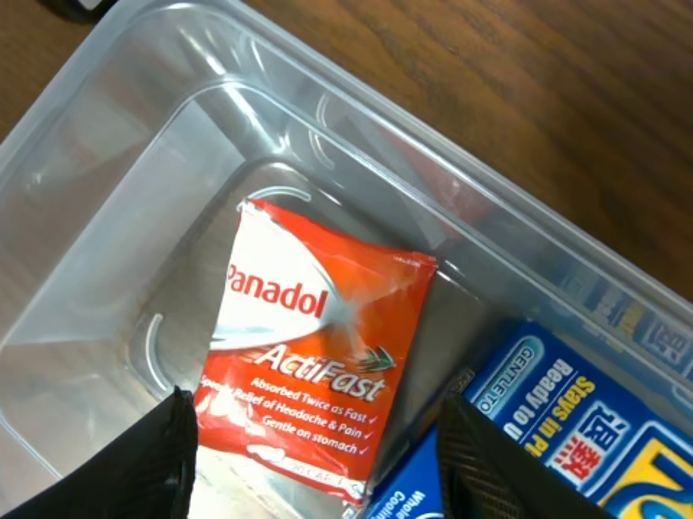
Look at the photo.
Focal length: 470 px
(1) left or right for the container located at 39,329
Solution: Left, I think.
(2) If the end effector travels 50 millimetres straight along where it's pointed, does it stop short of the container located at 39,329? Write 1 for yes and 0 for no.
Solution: 1
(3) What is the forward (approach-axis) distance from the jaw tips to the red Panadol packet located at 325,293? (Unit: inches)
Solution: Still 2.6 inches.
